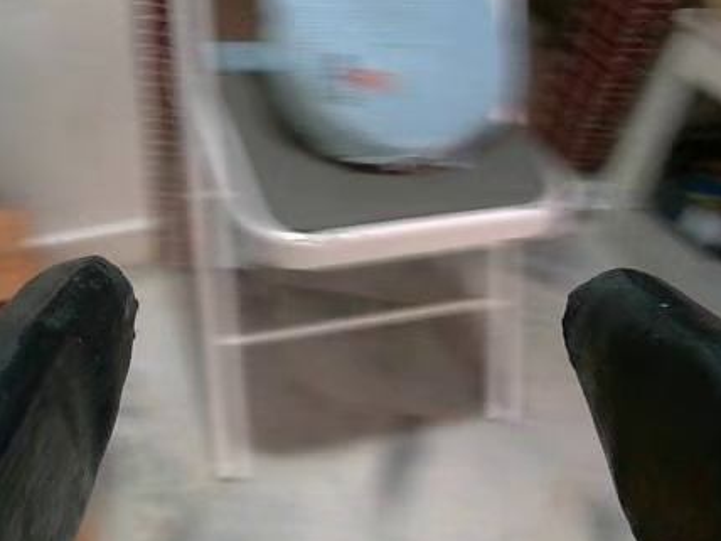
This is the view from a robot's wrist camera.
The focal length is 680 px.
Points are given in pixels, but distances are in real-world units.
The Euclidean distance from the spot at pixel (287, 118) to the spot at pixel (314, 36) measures 10 centimeters.
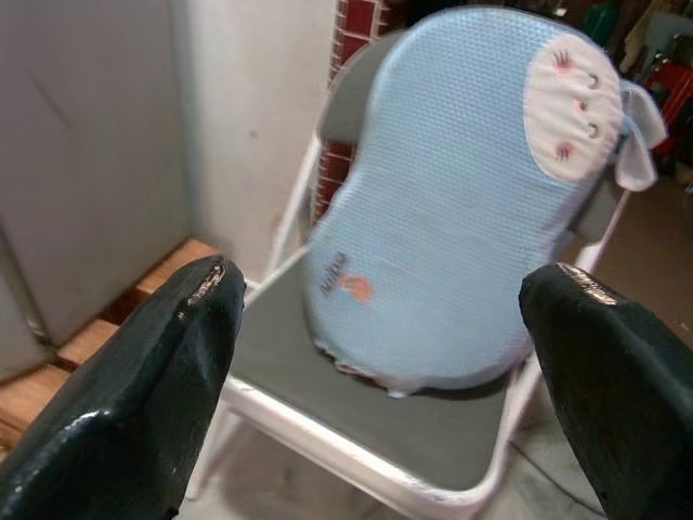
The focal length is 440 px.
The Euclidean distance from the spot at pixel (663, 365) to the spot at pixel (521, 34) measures 51 centimeters.
